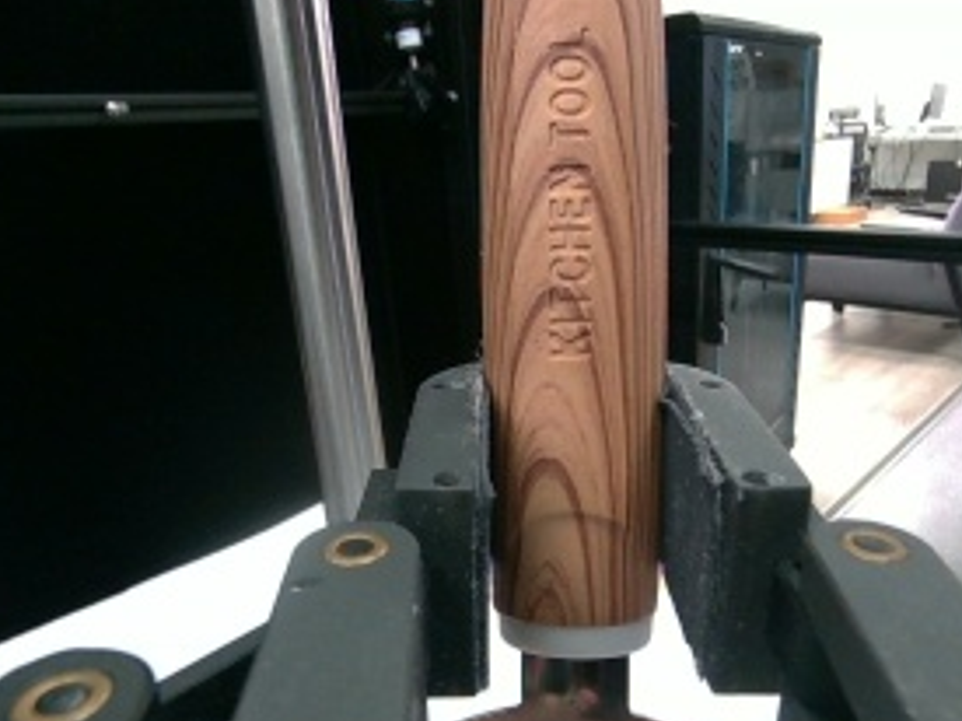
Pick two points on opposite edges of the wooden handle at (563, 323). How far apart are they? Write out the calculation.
Physical size ≈ 2.3 cm
Opposite edges: (484, 323), (662, 323)
Size in the image = 662 - 484 = 178 px
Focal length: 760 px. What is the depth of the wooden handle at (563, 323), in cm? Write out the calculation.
Depth = focal length * physical size / size in the image = 760 * 2.3 / 178 = 9.8 cm
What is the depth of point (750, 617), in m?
0.08
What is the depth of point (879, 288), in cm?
275.4
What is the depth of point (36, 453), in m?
1.01
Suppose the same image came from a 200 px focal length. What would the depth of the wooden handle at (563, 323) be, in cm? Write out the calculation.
Depth = focal length * physical size / size in the image = 200 * 2.3 / 178 = 2.6 cm
